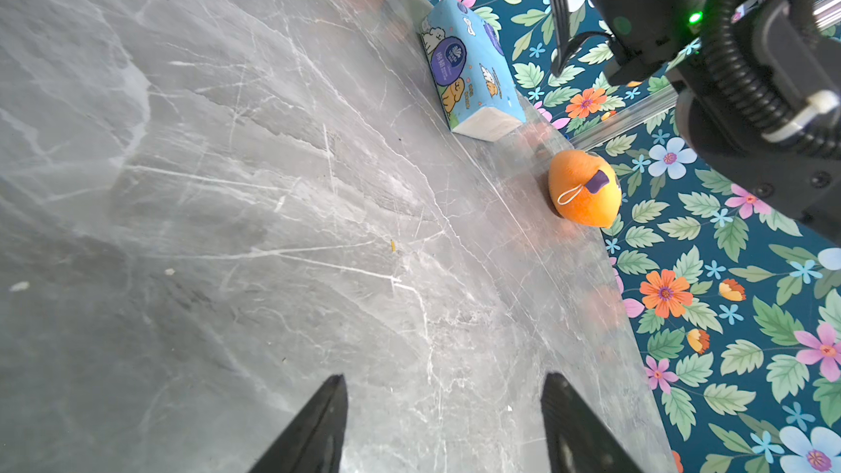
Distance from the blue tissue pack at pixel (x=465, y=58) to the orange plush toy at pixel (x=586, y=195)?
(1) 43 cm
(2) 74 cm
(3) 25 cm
3
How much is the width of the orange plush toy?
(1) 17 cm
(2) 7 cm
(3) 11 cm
3
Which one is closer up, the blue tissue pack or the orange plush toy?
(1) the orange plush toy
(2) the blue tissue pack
2
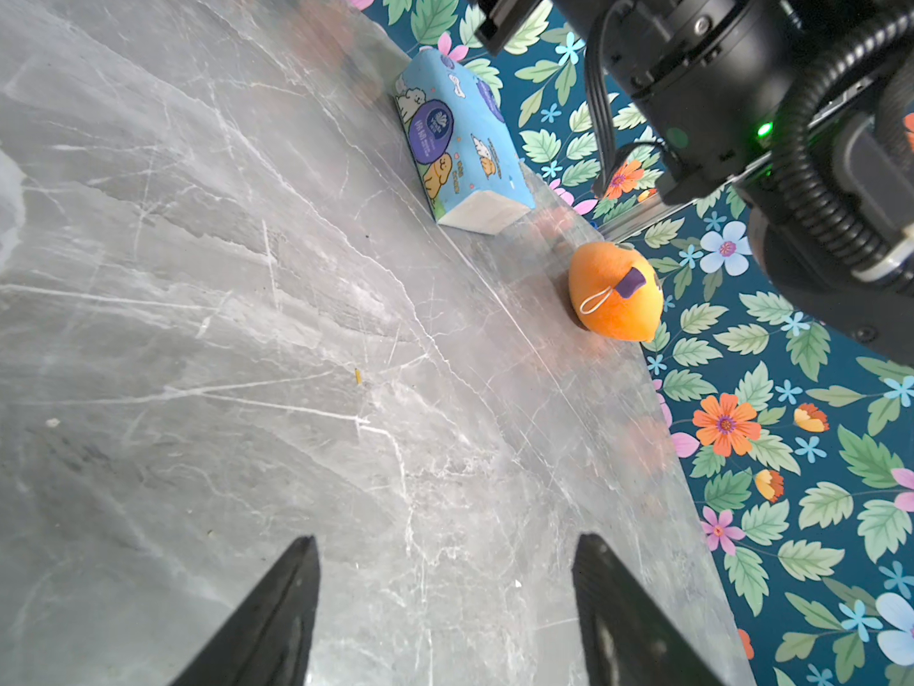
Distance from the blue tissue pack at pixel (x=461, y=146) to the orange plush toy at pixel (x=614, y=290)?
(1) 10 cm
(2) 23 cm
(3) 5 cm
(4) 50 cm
2
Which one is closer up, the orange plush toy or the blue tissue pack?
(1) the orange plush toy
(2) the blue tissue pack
2
